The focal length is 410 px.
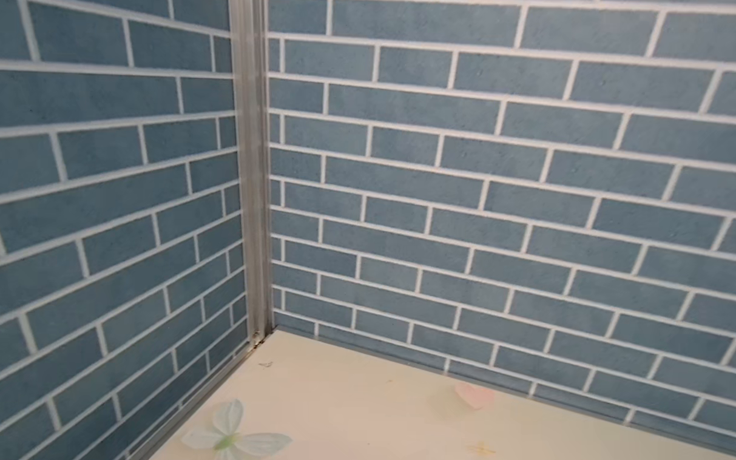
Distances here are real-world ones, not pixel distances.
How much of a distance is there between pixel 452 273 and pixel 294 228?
0.785 ft

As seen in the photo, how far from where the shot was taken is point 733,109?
0.421 m

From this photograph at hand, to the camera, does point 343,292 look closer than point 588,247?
No

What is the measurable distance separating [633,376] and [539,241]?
21.2cm

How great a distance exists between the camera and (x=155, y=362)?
464 millimetres

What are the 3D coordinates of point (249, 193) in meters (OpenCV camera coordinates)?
(-0.166, -0.043, 0.577)

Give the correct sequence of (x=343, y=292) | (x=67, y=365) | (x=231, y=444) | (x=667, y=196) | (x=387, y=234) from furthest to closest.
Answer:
(x=343, y=292) > (x=387, y=234) > (x=667, y=196) > (x=231, y=444) > (x=67, y=365)

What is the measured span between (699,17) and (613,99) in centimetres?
8.1

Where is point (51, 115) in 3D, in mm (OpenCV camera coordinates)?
(-253, -83, 337)

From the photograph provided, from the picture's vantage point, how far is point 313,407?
1.588ft

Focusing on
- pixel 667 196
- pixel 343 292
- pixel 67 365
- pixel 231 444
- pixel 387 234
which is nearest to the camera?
pixel 67 365

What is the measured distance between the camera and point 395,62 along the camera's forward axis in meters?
0.501

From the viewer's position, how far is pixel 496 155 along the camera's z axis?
19.55 inches

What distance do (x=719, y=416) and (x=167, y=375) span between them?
0.699m

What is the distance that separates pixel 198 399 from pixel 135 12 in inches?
15.44

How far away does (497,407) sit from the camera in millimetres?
511

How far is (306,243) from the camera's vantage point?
61.6 centimetres

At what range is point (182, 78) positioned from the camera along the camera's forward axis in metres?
0.462

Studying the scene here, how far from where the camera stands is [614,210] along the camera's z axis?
0.475 meters

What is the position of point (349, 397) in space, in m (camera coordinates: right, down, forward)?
(-0.025, 0.206, 0.505)

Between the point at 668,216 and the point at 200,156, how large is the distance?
53.2 centimetres

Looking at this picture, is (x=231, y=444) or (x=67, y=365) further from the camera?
(x=231, y=444)

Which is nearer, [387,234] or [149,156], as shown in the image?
[149,156]
